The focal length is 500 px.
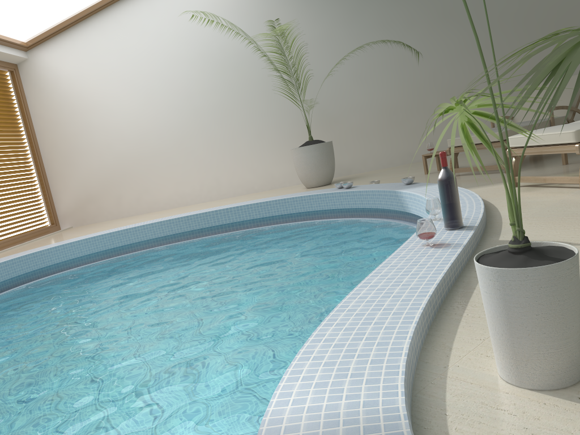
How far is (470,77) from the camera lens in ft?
27.2

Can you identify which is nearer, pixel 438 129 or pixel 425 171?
pixel 425 171

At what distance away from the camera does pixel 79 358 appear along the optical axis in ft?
9.59

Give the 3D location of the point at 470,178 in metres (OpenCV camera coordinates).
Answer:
(1.92, -0.42, 5.33)

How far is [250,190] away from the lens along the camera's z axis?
8866mm

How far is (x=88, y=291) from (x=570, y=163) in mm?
4810

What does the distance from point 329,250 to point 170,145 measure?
5297 mm

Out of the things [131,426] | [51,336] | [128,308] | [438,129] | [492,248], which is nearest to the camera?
[492,248]

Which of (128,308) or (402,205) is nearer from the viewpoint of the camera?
(128,308)

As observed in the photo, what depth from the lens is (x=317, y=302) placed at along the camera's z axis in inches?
122

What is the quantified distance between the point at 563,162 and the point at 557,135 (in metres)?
1.46

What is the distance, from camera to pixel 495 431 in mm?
1134

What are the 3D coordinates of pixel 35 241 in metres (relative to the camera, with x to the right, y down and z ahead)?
(-4.01, 0.38, 7.93)

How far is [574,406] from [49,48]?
31.5 ft

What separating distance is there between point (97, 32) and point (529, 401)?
29.9 feet

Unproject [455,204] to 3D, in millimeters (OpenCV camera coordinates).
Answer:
(908, -73, 2764)

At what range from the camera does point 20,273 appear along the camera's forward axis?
5.67m

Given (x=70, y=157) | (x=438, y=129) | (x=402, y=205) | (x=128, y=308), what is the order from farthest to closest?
1. (x=70, y=157)
2. (x=438, y=129)
3. (x=402, y=205)
4. (x=128, y=308)

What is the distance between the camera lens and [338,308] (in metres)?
1.90

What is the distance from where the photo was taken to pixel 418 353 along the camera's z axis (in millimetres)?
1556

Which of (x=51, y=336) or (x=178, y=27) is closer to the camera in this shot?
(x=51, y=336)

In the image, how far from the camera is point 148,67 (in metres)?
8.66

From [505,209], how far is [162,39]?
22.8 ft
